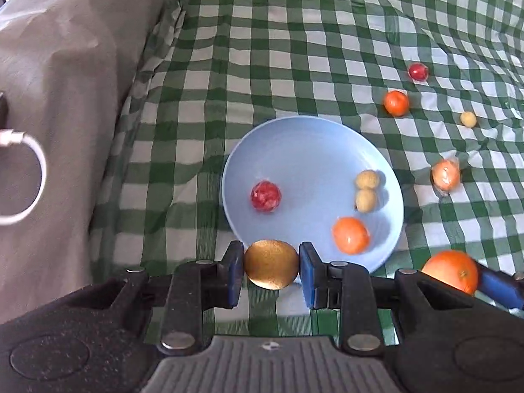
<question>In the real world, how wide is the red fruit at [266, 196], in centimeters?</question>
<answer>3.0 cm</answer>
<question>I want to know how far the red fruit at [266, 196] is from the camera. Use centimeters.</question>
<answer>31.2 cm</answer>
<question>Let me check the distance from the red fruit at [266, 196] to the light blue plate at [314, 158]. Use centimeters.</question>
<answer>8.6 cm</answer>
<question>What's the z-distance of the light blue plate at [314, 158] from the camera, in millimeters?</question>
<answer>366 mm</answer>
